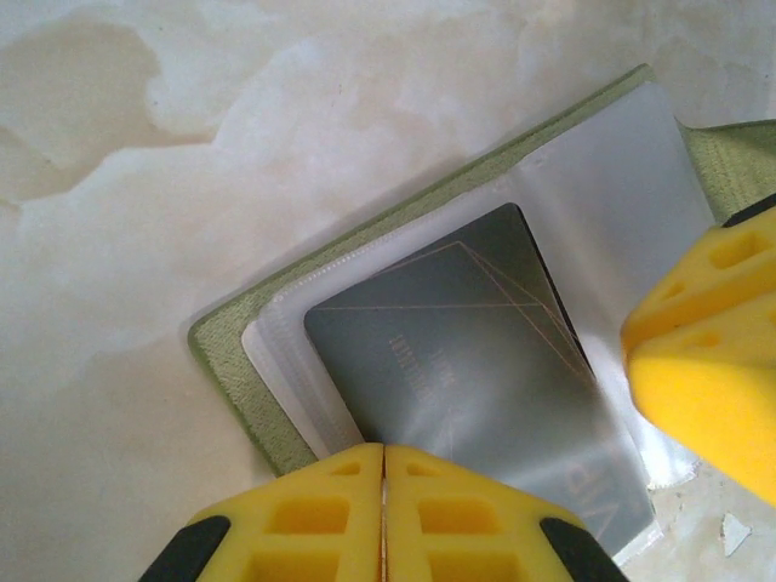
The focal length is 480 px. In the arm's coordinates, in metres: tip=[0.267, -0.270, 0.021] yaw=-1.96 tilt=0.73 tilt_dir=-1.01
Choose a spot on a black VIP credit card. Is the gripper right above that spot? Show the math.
Black VIP credit card: at (451, 354)
Where the gripper would land: (366, 461)
Gap right in the picture ~ 0.017 m
Gap up in the picture ~ 0.022 m
Picture right, in the arm's axes = (cos(yaw), sin(yaw)) = (cos(-1.96), sin(-1.96)) = (-0.379, -0.925)
Picture up, in the arm's axes = (-sin(yaw), cos(yaw)) = (0.925, -0.379)
Move = gap right * picture right + gap up * picture up = 0.017 * (-0.379, -0.925) + 0.022 * (0.925, -0.379) = (0.014, -0.024) m
Goal = tip + move = (0.267, -0.270) + (0.014, -0.024) = (0.281, -0.294) m
Length of the move = sqrt(0.014**2 + (-0.024)**2) = 0.028 m
Lined up (within 0.02 m)? 0.028 >= 0.02, so no
